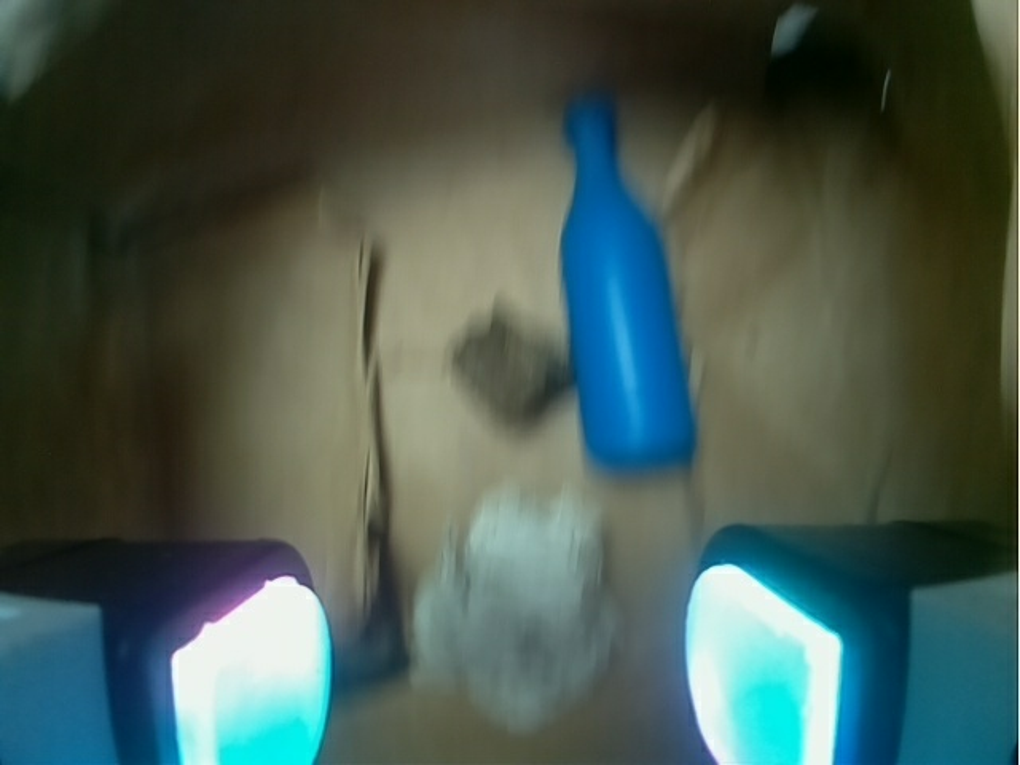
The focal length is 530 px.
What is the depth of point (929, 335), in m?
0.153
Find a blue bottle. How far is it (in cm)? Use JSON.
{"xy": [622, 317], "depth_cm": 14.9}
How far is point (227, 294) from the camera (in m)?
0.192
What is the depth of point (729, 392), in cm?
16.7
